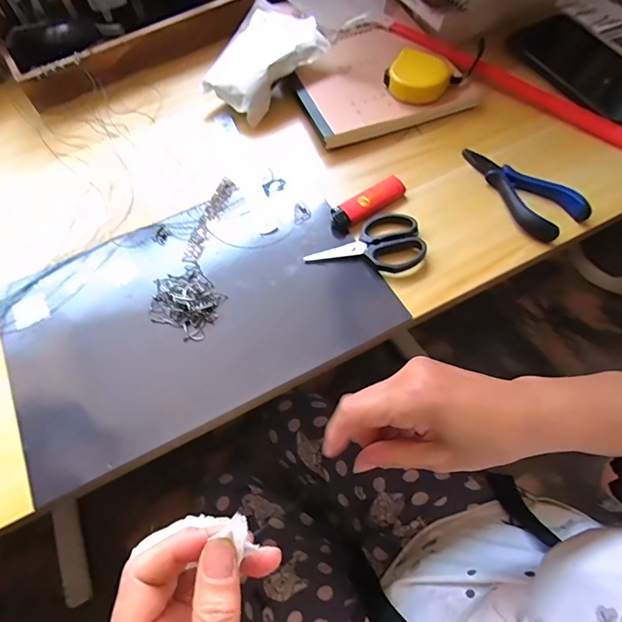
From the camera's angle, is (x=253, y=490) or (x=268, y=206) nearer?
(x=268, y=206)

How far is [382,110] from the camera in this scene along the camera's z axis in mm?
435

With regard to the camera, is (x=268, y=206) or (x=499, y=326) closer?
(x=268, y=206)

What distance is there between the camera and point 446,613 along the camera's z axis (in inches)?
13.79

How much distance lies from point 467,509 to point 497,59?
496mm

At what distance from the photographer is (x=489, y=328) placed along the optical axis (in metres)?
1.20

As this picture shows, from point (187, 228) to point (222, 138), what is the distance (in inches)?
4.85

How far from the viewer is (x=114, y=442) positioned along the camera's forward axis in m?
0.31

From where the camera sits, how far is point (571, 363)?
1194 millimetres

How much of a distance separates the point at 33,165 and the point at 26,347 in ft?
0.72

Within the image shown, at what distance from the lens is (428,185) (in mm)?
412

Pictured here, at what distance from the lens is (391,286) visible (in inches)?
13.82

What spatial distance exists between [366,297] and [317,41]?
29.9 centimetres

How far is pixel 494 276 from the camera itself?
0.35 metres

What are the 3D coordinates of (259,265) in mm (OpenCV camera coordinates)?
(-45, -40, 368)

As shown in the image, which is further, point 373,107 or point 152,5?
point 152,5

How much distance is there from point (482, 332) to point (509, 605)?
36.72 inches

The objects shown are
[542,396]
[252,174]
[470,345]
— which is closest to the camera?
[542,396]

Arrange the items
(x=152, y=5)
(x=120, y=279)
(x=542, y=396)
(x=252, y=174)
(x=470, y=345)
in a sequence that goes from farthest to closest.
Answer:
(x=470, y=345) > (x=152, y=5) > (x=252, y=174) > (x=120, y=279) > (x=542, y=396)

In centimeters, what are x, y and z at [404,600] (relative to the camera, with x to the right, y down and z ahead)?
(8.8, 27.5, 38.5)

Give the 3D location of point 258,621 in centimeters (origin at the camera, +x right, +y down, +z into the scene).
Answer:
(-6.1, 36.2, 47.1)

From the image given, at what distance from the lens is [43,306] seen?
1.166ft

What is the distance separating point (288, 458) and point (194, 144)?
1.416 feet
